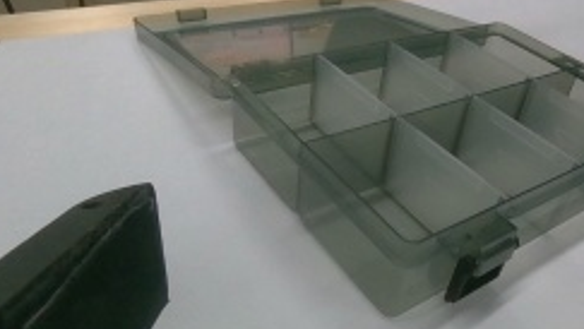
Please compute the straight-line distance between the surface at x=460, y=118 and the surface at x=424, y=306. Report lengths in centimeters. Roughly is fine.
10 centimeters
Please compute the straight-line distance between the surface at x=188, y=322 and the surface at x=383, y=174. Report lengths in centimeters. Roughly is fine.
11 centimeters
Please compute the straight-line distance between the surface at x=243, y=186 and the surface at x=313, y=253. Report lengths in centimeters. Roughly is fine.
5 centimeters
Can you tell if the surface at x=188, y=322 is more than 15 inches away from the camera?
no
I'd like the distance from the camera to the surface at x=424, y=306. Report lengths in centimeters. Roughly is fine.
19 centimeters
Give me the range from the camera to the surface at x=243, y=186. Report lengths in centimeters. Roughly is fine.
24 centimeters
